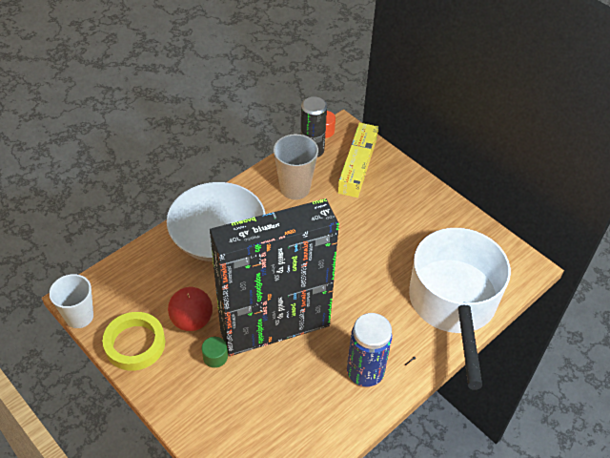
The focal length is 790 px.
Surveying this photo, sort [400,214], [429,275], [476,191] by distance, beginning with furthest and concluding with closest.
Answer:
[476,191] → [400,214] → [429,275]

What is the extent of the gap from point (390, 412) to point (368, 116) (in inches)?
31.72

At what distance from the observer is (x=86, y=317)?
139.7 centimetres

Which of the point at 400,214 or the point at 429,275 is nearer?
the point at 429,275

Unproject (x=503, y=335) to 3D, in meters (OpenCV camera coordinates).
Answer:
(0.488, 0.261, 1.943)

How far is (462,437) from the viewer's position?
7.438ft

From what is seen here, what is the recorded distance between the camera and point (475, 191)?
1.74 meters

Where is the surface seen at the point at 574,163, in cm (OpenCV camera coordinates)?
(50.2, -12.2, 147.6)

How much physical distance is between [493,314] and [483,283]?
78 millimetres

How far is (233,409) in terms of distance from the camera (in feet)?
4.34

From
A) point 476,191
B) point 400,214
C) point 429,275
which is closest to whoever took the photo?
point 429,275

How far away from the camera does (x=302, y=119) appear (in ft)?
5.33

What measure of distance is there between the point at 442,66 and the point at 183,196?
585 millimetres

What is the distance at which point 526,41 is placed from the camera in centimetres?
141.0

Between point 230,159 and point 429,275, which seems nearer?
point 429,275

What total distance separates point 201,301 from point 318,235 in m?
0.29

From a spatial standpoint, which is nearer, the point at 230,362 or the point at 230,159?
the point at 230,362

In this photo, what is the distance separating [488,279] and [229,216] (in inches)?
20.47

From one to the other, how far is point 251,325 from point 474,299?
43.0 centimetres

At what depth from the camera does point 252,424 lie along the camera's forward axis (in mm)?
1307

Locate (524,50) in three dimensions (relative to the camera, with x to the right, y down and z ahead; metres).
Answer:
(0.395, -0.321, 1.423)

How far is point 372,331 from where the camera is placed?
1.26m

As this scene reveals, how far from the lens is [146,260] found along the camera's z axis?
4.968 ft
